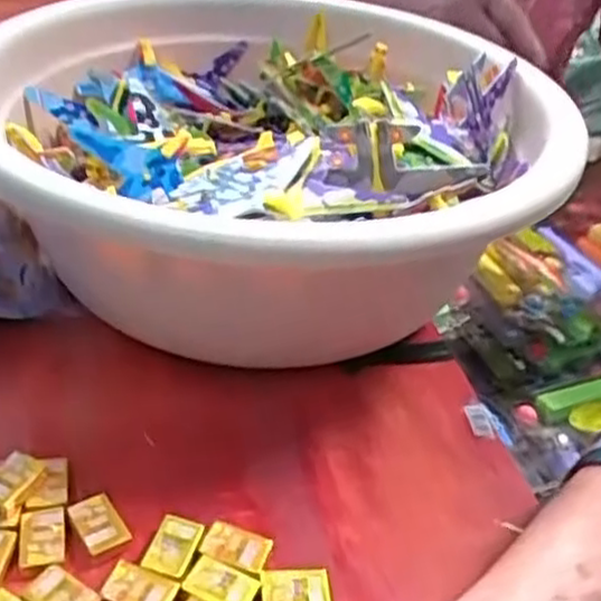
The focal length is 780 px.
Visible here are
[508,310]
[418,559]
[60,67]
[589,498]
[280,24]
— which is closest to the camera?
[589,498]

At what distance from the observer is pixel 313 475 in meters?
0.35

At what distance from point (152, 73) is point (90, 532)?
30.8 cm

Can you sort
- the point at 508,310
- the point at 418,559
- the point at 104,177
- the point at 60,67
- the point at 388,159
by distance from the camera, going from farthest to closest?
the point at 508,310 > the point at 60,67 > the point at 104,177 > the point at 388,159 > the point at 418,559

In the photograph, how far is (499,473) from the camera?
1.180 feet

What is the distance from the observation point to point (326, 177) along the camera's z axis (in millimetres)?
353

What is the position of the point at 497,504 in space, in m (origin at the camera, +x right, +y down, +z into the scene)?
(0.086, 0.089, 0.344)

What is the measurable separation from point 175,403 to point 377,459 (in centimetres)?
9.9

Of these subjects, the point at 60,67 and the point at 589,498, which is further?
the point at 60,67

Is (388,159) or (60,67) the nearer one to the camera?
(388,159)

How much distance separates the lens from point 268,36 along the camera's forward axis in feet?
1.77

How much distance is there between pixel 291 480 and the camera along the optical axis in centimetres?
34.1

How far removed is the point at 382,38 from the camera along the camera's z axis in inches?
19.70

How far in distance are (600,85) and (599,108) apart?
68mm

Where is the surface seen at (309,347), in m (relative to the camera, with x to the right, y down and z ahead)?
(0.004, 0.022, 0.365)

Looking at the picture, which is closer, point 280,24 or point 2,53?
point 2,53

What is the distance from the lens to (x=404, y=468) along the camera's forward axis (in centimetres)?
35.8

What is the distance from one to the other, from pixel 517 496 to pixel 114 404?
187mm

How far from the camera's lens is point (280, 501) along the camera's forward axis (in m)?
0.33

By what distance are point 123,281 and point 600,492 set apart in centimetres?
20.6

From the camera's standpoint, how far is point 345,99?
50.0cm

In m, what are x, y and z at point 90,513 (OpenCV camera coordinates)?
(-0.083, 0.084, 0.311)

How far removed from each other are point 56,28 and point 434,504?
0.34 m
